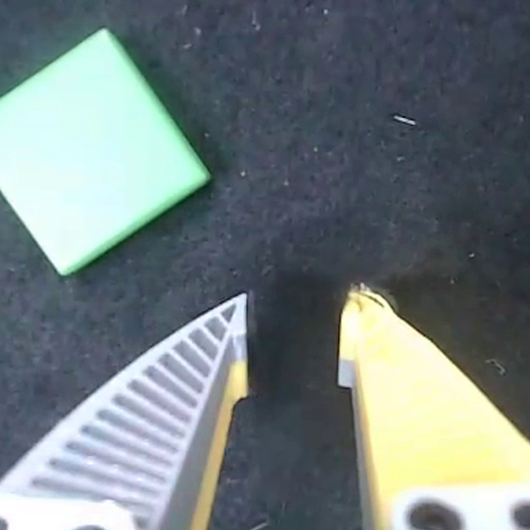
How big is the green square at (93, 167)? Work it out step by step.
True size ≈ 3.5 cm
Edges: (31, 77), (136, 229)
Apparent size = √((136 - 31)² + (229 - 77)²) = 185 px
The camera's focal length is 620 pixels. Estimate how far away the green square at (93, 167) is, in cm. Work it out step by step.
Depth = focal length × true size / apparent size = 620 × 3.5 / 185 = 11.7 cm
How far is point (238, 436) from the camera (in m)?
0.136
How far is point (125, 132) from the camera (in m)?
0.118
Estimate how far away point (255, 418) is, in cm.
13.6
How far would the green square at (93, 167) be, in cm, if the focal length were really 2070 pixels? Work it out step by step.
Depth = focal length × true size / apparent size = 2070 × 3.5 / 185 = 39.2 cm
